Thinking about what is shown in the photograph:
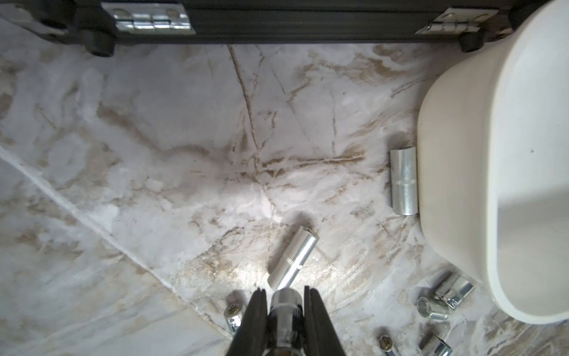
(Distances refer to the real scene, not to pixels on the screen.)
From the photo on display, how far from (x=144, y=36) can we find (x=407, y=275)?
24.5cm

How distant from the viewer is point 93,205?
0.139 metres

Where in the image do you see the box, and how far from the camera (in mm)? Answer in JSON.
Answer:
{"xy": [458, 182], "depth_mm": 119}

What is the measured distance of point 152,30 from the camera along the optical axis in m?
0.102

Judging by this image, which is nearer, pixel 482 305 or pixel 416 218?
pixel 416 218

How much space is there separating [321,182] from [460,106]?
0.091m

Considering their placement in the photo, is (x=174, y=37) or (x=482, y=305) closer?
(x=174, y=37)

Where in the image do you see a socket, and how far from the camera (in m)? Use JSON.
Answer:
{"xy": [285, 313], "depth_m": 0.076}

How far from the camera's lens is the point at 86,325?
0.148m

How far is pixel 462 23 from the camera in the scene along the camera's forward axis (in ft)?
0.386

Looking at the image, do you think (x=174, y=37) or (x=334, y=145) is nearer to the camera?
(x=174, y=37)

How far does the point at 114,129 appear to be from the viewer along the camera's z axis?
135mm

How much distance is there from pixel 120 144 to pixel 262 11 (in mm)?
115

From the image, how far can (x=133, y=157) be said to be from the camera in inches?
5.45

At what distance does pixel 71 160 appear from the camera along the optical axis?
0.134 metres

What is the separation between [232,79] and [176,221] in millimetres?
99

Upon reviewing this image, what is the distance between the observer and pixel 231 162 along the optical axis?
14.8 centimetres

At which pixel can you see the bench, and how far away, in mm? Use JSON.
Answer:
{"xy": [152, 149], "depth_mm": 140}

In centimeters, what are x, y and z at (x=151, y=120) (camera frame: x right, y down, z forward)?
(-8.6, -3.5, 13.7)

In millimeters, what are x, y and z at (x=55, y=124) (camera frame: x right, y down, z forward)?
(-141, -31, 130)
